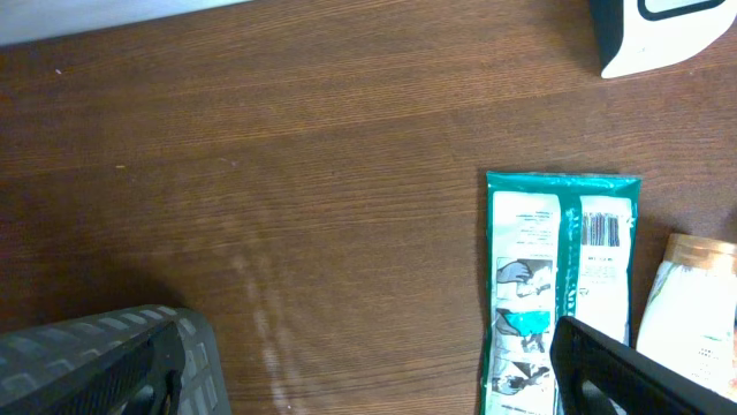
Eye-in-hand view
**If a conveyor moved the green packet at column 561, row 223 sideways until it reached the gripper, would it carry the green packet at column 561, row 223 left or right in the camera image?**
left

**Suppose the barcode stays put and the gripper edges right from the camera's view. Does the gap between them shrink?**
yes

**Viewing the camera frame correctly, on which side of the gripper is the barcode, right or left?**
right

